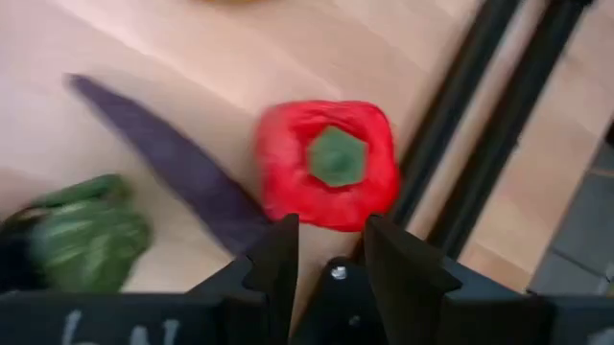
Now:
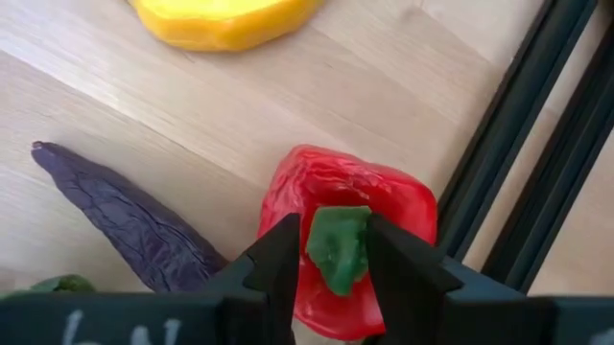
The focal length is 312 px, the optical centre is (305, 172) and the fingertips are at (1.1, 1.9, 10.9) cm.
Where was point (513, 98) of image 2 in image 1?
[472, 52]
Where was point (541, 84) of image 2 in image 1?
[497, 38]
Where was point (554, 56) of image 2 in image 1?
[509, 12]
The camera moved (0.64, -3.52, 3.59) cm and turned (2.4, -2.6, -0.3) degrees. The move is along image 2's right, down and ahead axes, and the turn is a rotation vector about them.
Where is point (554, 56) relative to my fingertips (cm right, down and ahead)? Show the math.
Match in image 1: (509, 12)
Lens distortion: small
Without the rotation = (509, 12) rotated by (-2.4, 2.6, 0.3) degrees = (526, 25)
Parallax in y = 25 - 56 = -31 px
Pixels from centre = 25 - 172 = -147 px
Depth = (focal length * move down - pixels from centre * move ahead) / parallax = (312 * (-3.52) - (-147) * 3.59) / (-31) = (-1098.24 - (-527.73)) / (-31) = -570.51 / (-31) = 18.4 cm
Right of the camera ≈ 14.9 cm
Down from the camera ≈ -7.0 cm
Offset = (right, down, depth) - fingertips = (14.9, -7.0, 18.4) - (1.1, 1.9, 10.9) = (13.8, -8.9, 7.5) cm
Would closing now pinch that exact spot? no
